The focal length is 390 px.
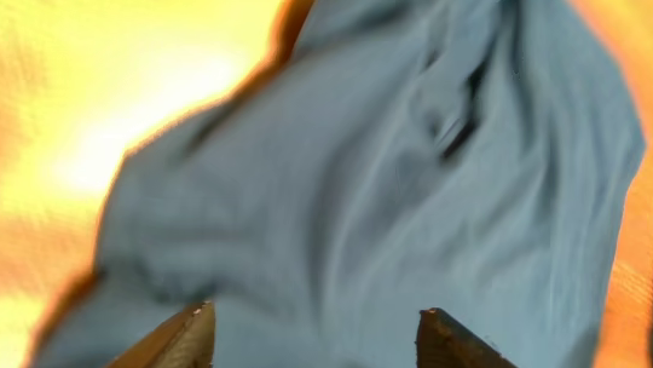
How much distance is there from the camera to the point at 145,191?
0.717ft

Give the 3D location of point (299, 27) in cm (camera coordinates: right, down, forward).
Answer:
(-1.9, -10.8, 26.9)

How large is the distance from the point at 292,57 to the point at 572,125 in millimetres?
384

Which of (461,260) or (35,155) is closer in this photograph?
(35,155)

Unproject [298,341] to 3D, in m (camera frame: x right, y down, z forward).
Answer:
(-0.020, 0.113, 0.281)

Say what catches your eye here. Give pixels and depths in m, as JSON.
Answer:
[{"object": "shirt", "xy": [416, 182], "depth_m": 0.340}]

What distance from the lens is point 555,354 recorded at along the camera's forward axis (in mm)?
498

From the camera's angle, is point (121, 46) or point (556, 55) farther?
point (556, 55)

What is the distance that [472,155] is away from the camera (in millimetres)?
376

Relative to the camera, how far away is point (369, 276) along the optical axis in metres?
0.32

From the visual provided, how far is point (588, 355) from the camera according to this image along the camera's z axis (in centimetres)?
55.3

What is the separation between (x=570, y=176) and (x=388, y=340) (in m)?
0.32

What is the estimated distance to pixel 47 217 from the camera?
194 mm

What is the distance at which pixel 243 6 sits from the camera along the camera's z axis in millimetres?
245

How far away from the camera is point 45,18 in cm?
18.8

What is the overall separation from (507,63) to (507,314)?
0.27 meters

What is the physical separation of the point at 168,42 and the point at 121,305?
0.15 metres
